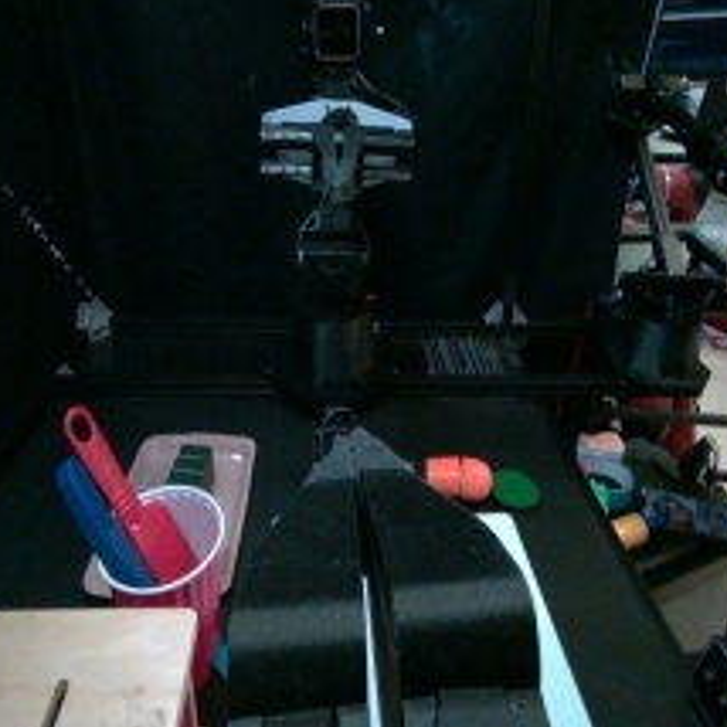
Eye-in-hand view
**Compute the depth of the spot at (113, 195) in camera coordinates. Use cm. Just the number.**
84.2

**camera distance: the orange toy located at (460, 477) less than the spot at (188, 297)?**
yes

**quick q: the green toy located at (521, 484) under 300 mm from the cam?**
no

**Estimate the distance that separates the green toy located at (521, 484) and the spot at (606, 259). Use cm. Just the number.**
42.5

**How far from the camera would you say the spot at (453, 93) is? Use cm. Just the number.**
80.9

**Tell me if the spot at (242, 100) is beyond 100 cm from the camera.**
no

